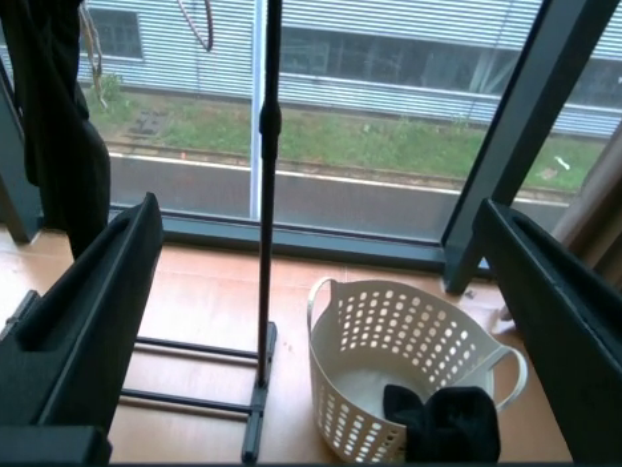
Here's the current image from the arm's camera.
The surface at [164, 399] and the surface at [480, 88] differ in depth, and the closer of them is the surface at [164, 399].
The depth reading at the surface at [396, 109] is 121.2 cm.
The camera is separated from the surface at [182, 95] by 114.9 cm.
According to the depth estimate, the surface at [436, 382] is 104.0 cm from the camera.
